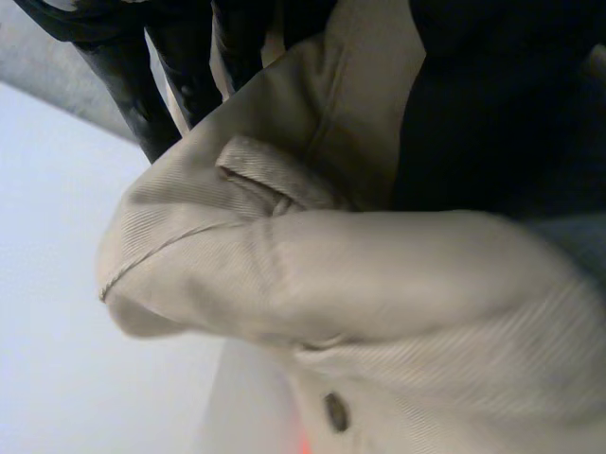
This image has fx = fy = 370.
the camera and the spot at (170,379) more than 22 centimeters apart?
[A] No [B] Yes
[B]

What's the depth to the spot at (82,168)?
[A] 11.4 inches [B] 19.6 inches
[B]

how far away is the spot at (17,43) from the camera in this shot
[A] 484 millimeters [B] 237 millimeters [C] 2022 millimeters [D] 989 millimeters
[A]

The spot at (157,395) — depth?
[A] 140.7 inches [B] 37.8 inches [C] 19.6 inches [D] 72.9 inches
[C]

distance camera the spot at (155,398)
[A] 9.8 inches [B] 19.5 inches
[B]

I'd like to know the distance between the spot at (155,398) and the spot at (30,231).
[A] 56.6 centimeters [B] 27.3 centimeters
[B]

